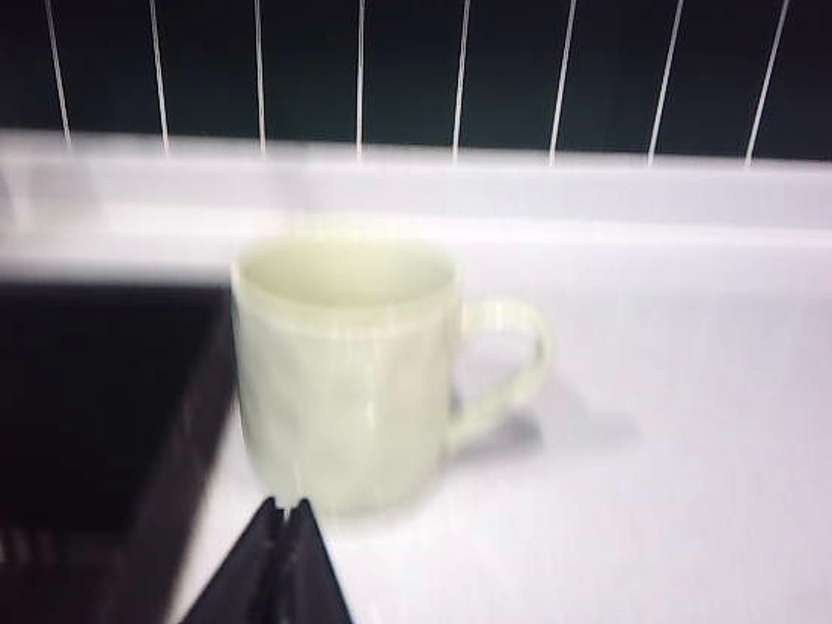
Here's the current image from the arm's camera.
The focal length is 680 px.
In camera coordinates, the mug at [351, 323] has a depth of 236 millimeters.
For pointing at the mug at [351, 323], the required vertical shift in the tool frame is down.
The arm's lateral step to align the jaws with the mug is 4 millimeters right.
